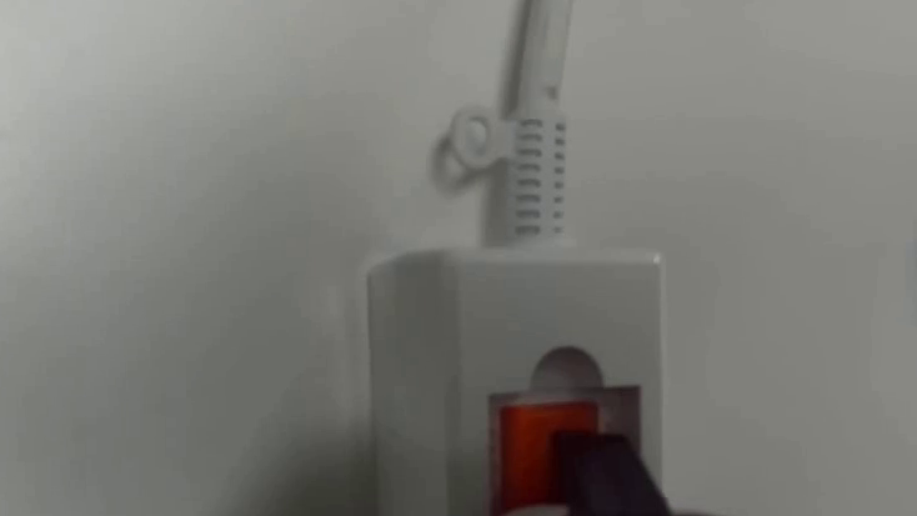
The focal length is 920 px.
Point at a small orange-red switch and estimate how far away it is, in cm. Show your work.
Pixel: (529, 422)
Edges: (547, 502), (548, 403)
Size in the image = sqrt((548 - 547)^2 + (502 - 403)^2) = 99 px
Physical size: about 1.8 cm
Distance from the camera = focal length * physical size / size in the image = 920 * 1.8 / 99 = 16.7 cm
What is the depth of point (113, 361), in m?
0.18
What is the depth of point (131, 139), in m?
0.17
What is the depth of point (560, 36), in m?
0.21
